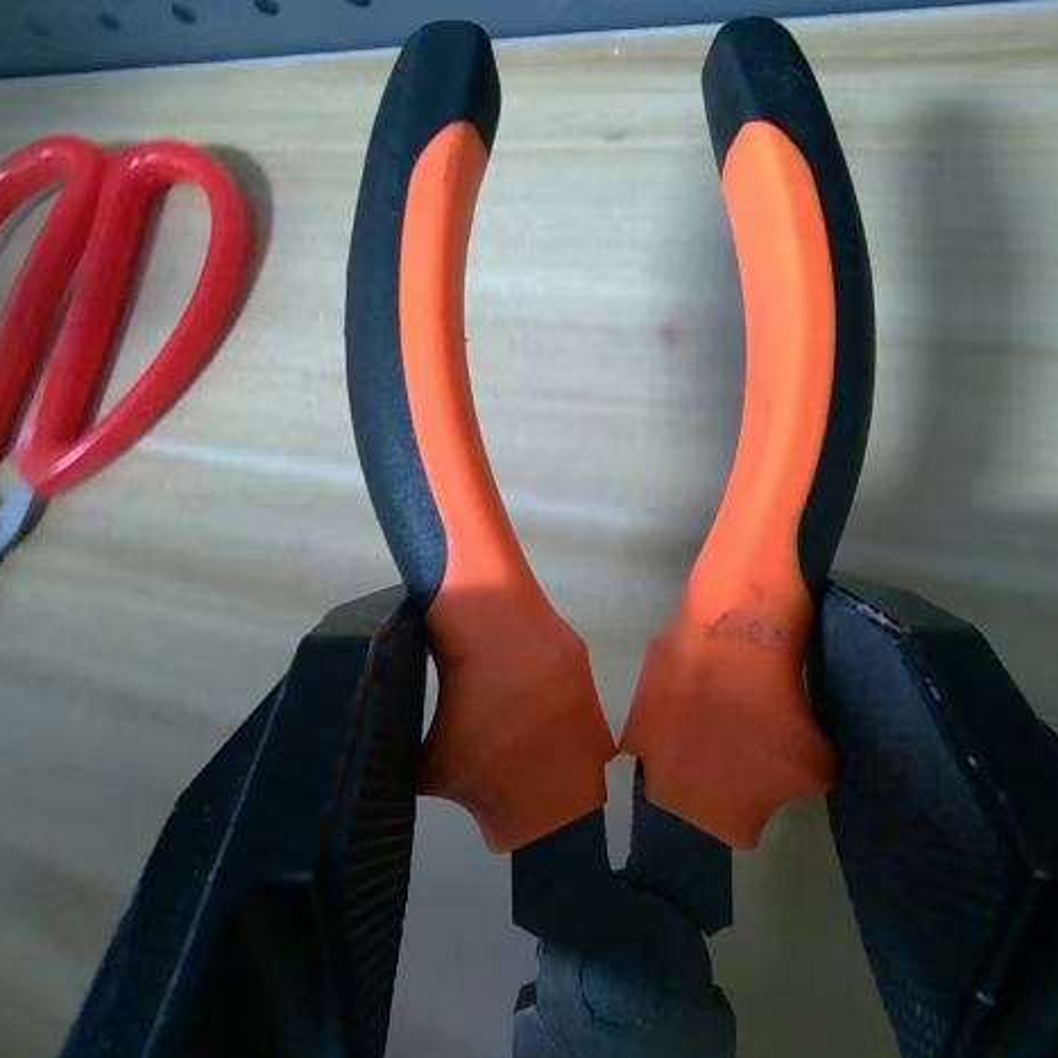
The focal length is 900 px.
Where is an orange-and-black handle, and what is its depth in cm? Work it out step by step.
Location: (519, 746)
Edge pixels: (394, 71), (527, 842)
Size in the image = √((527 - 394)² + (842 - 71)²) = 782 px
Real size ≈ 8.1 cm
Distance = focal length × real size / size in the image = 900 × 8.1 / 782 = 9.3 cm
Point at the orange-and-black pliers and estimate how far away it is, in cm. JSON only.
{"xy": [624, 1007], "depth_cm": 8.2}
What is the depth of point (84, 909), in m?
0.152
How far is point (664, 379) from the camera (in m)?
0.148
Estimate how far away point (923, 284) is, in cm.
13.7
